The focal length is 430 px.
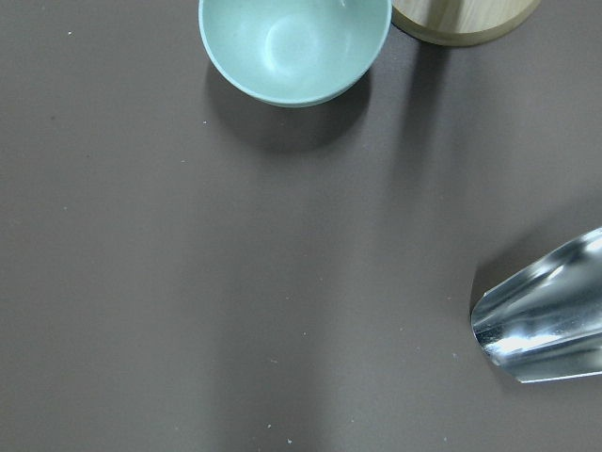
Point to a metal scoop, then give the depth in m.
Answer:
[546,325], 0.302 m

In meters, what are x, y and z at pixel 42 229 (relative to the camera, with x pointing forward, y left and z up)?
(0.361, 0.216, -0.004)

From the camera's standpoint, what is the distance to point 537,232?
327 mm

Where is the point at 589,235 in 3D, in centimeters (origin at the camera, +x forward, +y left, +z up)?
(29.4, -19.5, -0.8)

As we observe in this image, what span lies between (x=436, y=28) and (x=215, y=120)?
186 mm

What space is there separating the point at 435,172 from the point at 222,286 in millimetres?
189

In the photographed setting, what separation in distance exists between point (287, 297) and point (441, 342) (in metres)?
0.122

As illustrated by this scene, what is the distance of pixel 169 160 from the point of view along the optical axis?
0.355 m

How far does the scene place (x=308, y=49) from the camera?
1.124 feet

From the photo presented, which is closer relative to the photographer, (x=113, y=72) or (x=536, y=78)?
(x=536, y=78)

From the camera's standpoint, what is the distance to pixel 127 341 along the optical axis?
0.349 meters

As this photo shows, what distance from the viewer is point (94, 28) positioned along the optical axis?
0.368 meters

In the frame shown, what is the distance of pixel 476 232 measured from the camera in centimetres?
33.0

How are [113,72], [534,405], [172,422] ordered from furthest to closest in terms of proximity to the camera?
[113,72], [172,422], [534,405]

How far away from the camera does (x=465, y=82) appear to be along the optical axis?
1.109ft

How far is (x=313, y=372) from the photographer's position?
0.335 metres

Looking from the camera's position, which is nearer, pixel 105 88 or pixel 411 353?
pixel 411 353

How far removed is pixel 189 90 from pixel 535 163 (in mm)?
278
